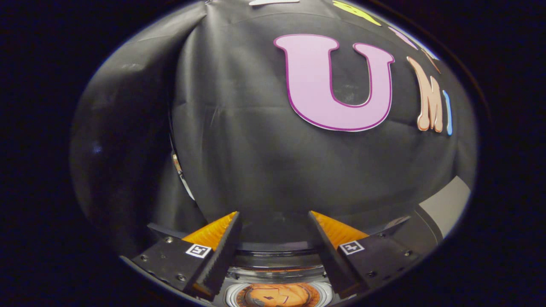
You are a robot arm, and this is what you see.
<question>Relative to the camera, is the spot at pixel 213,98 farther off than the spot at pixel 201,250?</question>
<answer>yes</answer>
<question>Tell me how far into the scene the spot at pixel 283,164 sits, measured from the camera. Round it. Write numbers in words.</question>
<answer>thirty-four centimetres</answer>
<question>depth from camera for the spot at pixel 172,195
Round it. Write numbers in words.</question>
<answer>twenty-five centimetres</answer>
